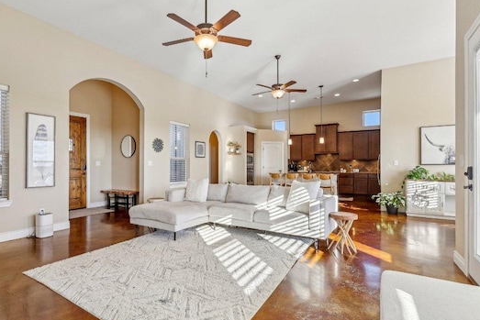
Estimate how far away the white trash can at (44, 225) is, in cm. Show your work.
Endpoints: (44, 212), (44, 238)
Real size ≈ 39.5 cm
Apparent size = 238 − 212 = 26 px
Focal length ≈ 270 px
Distance = focal length × real size / apparent size = 270 × 39.5 / 26 = 410.2 cm
